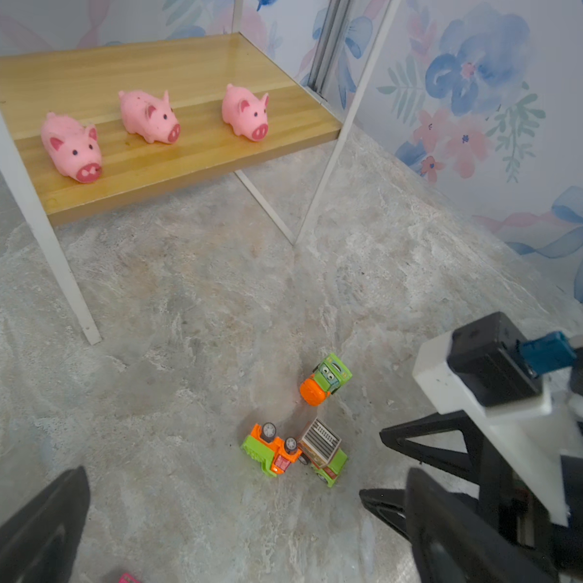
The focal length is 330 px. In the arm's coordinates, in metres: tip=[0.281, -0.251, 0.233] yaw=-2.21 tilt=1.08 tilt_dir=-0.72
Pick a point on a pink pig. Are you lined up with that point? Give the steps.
Pink pig: at (148, 118)
Spot straight below the gripper: (203, 525)
Error right in the image ~ -0.064 m
Error up in the image ~ 0.233 m
Image right, in the arm's axes = (cos(yaw), sin(yaw)) = (cos(-2.21), sin(-2.21)) = (-0.597, -0.803)
Image up, in the arm's axes = (-sin(yaw), cos(yaw)) = (0.803, -0.597)
Move = error right * image right + error up * image up = -0.064 * (-0.597, -0.803) + 0.233 * (0.803, -0.597) = (0.225, -0.088) m
Goal = tip + move = (0.281, -0.251) + (0.225, -0.088) = (0.506, -0.339) m
Length of the move = sqrt(0.225**2 + (-0.088)**2) = 0.242 m
Lined up (within 0.02 m)? 0.242 >= 0.02, so no
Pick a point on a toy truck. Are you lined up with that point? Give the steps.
Toy truck: at (330, 375)
Spot straight below the gripper: (203, 525)
Error right in the image ~ 0.114 m
Error up in the image ~ 0.112 m
Image right, in the arm's axes = (cos(yaw), sin(yaw)) = (cos(-2.21), sin(-2.21)) = (-0.597, -0.803)
Image up, in the arm's axes = (-sin(yaw), cos(yaw)) = (0.803, -0.597)
Move = error right * image right + error up * image up = 0.114 * (-0.597, -0.803) + 0.112 * (0.803, -0.597) = (0.022, -0.158) m
Goal = tip + move = (0.281, -0.251) + (0.022, -0.158) = (0.303, -0.409) m
Length of the move = sqrt(0.022**2 + (-0.158)**2) = 0.160 m
Lined up (within 0.02 m)? 0.160 >= 0.02, so no
